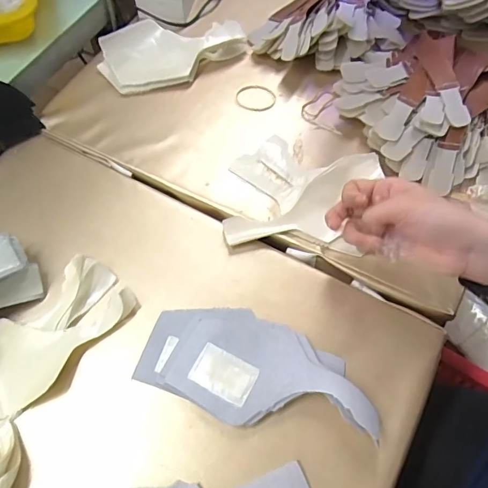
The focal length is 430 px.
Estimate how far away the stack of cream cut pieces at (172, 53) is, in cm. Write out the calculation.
Edge pixels: (97, 66), (245, 33)
Physical size ≈ 19.2 cm
Size in pixels = sqrt((245 - 97)^2 + (66 - 33)^2) = 152 px
Depth = focal length * physical size / size in pixels = 430 * 19.2 / 152 = 54.3 cm
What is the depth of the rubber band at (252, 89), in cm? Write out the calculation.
Edge pixels: (235, 95), (276, 101)
Physical size ≈ 5.2 cm
Size in pixels = sqrt((276 - 235)^2 + (101 - 95)^2) = 41 px
Depth = focal length * physical size / size in pixels = 430 * 5.2 / 41 = 54.5 cm
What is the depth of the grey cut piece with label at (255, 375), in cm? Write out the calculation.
Edge pixels: (152, 330), (379, 427)
Physical size ≈ 21.9 cm
Size in pixels = sqrt((379 - 152)^2 + (427 - 330)^2) = 247 px
Depth = focal length * physical size / size in pixels = 430 * 21.9 / 247 = 38.1 cm
